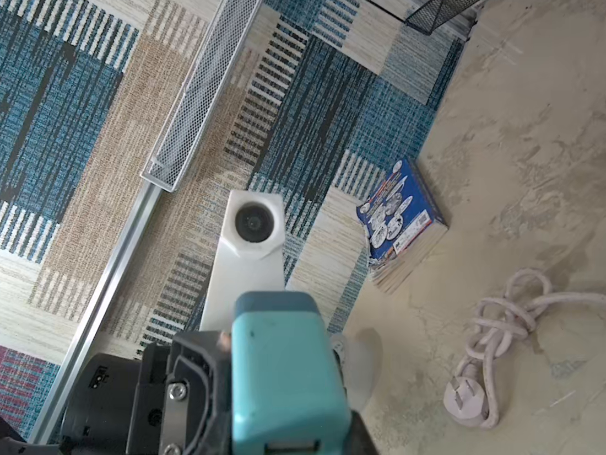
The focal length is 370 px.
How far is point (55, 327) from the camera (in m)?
0.63
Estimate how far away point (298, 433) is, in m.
0.08
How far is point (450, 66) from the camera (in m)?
0.72
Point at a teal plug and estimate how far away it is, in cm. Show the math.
Position in the image: (288, 412)
Opposite edges: (231, 418), (351, 419)
Size in the image = √((351 − 231)² + (419 − 418)²) = 120 px
Real size ≈ 2.6 cm
Distance from the camera = focal length × real size ÷ size in the image = 370 × 2.6 ÷ 120 = 8.0 cm
